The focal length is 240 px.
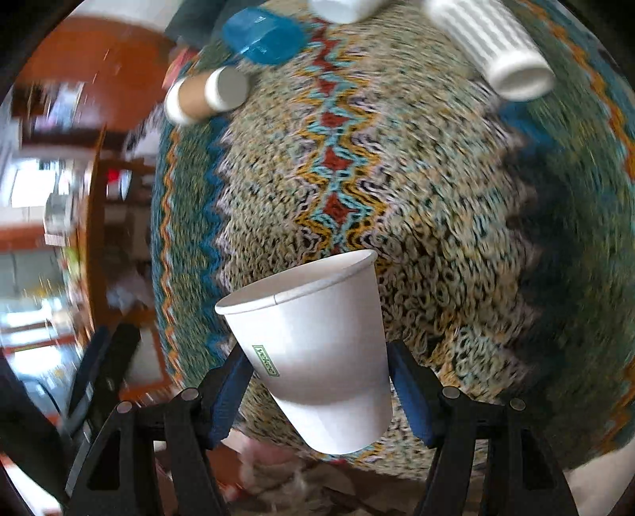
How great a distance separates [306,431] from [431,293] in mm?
108

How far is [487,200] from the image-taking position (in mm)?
121

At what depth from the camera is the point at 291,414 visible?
0.10m

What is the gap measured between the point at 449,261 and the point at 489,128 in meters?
0.10

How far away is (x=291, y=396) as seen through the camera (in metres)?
0.09

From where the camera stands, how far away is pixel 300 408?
95 mm

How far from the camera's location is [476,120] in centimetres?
11.4

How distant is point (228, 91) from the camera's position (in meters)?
0.18

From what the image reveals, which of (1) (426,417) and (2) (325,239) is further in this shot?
(2) (325,239)

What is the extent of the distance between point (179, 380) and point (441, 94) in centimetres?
46.6

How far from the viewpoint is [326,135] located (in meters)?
0.17

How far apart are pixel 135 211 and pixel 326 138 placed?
4.492ft

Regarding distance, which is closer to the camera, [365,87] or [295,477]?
[365,87]

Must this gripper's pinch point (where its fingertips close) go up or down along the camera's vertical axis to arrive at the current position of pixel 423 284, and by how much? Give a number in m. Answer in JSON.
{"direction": "up", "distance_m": 0.034}

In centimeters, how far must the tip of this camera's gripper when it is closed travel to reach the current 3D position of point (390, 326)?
5.4

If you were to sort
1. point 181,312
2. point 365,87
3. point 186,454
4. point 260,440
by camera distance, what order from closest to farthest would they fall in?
1. point 186,454
2. point 365,87
3. point 260,440
4. point 181,312

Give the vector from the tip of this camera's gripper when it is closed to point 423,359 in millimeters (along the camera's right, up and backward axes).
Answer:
(66, -16, -17)

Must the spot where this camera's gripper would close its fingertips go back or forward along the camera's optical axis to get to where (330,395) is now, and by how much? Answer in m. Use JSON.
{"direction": "back", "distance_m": 0.040}

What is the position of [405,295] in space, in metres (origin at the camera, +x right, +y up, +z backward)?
(0.054, -0.010, -0.152)

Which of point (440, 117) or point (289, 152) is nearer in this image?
point (440, 117)

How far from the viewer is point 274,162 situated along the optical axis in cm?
19.4

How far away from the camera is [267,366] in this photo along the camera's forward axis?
90 millimetres

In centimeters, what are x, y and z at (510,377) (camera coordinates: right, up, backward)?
(12.6, -6.5, -11.8)

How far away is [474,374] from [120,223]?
68.67 inches

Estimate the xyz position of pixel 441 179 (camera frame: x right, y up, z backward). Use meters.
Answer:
(0.077, 0.064, -0.134)

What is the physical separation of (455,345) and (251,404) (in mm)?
209

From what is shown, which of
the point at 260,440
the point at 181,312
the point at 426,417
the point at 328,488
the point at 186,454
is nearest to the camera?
the point at 186,454
